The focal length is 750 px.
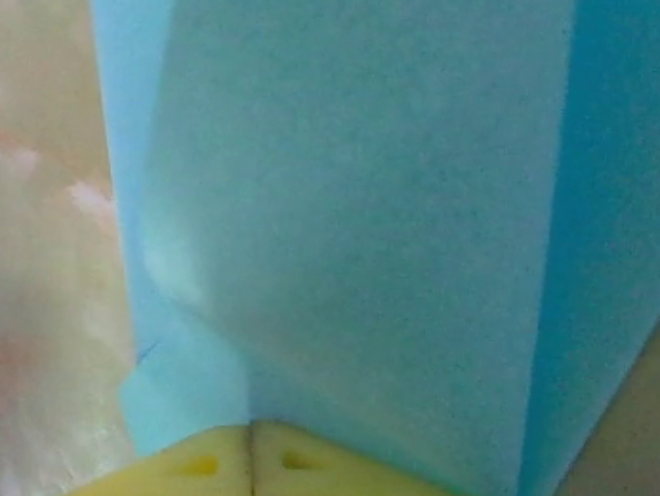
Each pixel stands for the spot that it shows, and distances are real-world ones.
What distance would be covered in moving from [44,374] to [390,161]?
9.8 cm

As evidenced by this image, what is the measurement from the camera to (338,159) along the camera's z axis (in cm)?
6.7

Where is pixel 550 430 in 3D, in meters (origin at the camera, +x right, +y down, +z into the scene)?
(0.019, 0.016, 0.069)

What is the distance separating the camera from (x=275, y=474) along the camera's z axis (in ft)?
0.258

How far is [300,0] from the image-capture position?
0.208 feet

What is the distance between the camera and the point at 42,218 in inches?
4.63

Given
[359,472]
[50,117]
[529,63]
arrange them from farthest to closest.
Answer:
[50,117]
[359,472]
[529,63]

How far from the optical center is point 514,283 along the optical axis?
0.063 metres

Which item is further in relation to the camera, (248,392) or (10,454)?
(10,454)

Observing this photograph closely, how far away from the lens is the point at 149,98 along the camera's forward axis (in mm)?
85

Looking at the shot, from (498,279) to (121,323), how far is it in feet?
0.219

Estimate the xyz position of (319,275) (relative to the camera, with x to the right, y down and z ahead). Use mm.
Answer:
(-1, 3, 73)

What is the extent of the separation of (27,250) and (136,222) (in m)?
0.037

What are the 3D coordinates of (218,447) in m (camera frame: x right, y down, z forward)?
(-0.013, 0.022, 0.085)

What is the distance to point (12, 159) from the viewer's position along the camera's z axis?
4.67 inches

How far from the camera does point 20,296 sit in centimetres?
13.3

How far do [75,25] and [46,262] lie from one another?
4.4 cm

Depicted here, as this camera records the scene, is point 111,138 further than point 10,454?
No

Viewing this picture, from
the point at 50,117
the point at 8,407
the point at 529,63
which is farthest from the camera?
the point at 8,407

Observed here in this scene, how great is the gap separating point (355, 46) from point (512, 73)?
0.043ft

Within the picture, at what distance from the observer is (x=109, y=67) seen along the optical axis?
0.297 ft

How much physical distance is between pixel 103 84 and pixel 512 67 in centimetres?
5.7

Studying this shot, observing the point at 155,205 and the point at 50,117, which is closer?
the point at 155,205
